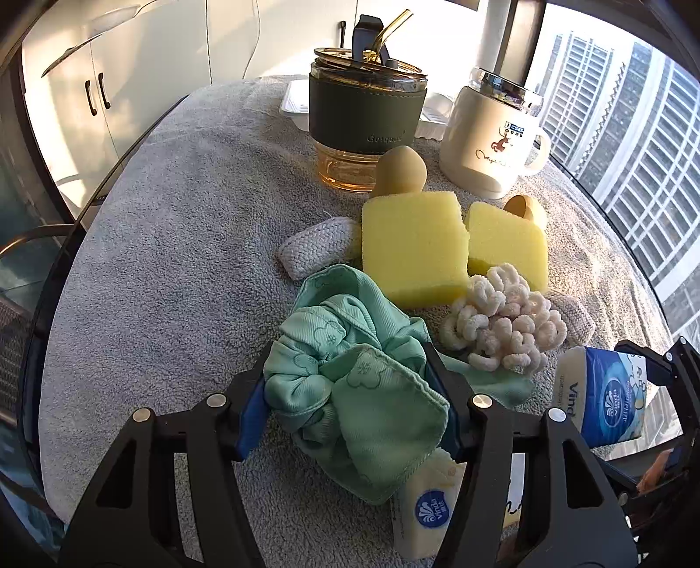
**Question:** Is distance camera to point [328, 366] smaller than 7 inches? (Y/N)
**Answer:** Y

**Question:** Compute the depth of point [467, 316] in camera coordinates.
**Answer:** ~4.8 inches

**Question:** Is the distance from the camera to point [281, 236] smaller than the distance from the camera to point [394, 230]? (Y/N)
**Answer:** N

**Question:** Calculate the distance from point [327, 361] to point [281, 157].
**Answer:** ~8.0 inches

